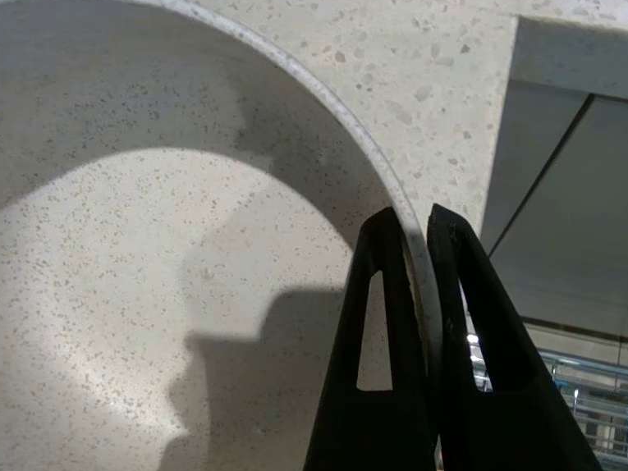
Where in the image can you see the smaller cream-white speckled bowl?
(92, 262)

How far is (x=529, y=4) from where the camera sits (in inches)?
6.48

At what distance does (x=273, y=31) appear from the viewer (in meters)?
0.178

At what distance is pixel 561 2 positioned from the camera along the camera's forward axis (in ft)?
0.535

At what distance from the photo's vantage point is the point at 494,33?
0.164 m

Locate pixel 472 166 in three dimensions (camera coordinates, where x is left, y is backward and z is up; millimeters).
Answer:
(-46, -154, 20)

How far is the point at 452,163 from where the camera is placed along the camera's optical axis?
15.5 cm

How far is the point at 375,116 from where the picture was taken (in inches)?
6.49

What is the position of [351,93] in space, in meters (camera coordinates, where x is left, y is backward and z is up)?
(-0.012, -0.168, 0.044)

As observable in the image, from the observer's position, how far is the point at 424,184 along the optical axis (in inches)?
6.15

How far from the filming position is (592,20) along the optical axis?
160 millimetres
